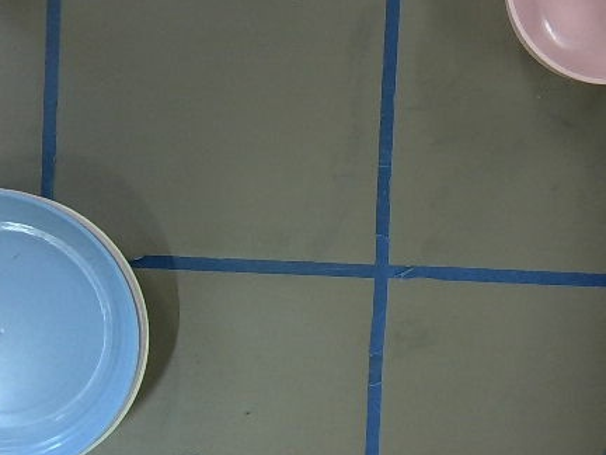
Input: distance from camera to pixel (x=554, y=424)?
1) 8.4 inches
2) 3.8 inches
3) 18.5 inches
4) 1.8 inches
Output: 3)
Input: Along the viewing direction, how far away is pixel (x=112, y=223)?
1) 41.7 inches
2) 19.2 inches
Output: 2)
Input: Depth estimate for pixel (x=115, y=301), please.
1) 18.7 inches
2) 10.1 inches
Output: 1)
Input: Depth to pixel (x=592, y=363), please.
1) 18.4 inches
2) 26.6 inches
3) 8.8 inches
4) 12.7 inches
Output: 1)
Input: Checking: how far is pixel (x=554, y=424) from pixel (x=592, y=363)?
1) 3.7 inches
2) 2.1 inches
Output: 2)
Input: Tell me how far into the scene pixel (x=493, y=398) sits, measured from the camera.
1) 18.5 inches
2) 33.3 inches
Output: 1)
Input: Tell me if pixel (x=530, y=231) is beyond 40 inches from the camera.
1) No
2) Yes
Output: 1)
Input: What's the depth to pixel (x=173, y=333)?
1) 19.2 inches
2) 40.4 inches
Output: 1)
